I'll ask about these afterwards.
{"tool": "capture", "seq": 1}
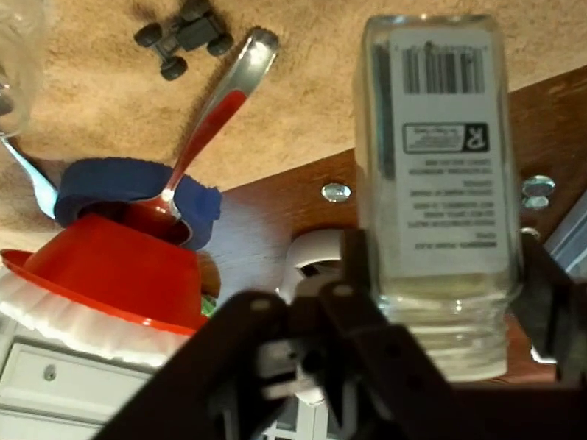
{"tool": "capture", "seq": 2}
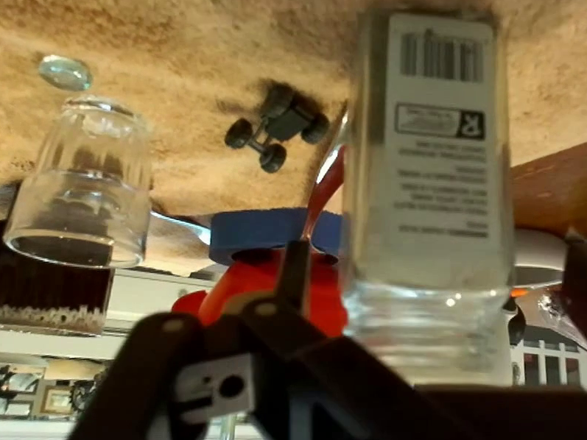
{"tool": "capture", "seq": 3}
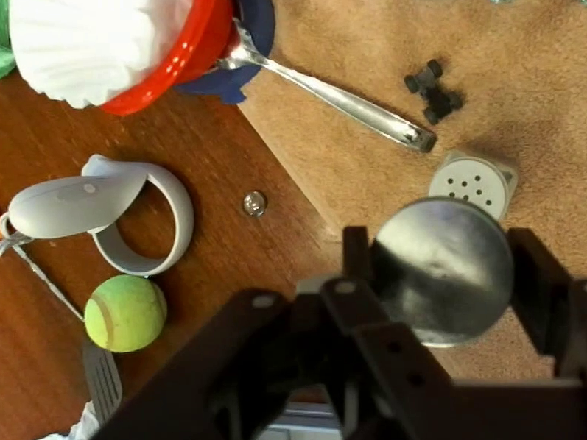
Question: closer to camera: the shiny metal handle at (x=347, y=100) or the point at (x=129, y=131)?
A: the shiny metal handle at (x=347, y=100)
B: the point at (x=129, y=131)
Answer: A

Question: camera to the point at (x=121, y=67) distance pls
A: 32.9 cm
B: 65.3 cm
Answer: A

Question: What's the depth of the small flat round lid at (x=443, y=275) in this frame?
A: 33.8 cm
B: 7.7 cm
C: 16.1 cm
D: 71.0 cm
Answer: C

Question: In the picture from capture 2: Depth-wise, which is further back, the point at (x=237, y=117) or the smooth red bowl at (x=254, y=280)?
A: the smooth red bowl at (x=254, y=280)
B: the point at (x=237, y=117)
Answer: A

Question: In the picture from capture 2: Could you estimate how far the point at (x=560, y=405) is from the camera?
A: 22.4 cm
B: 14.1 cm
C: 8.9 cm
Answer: C

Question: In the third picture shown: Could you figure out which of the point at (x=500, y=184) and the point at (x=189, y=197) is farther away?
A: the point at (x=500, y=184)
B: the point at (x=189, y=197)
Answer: B

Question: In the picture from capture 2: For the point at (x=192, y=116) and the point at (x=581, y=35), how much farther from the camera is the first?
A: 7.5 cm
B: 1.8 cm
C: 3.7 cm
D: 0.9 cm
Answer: A

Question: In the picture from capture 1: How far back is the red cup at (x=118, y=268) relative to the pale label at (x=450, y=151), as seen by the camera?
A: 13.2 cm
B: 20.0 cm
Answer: B

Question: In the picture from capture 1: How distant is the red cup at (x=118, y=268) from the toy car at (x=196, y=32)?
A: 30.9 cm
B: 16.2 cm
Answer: B

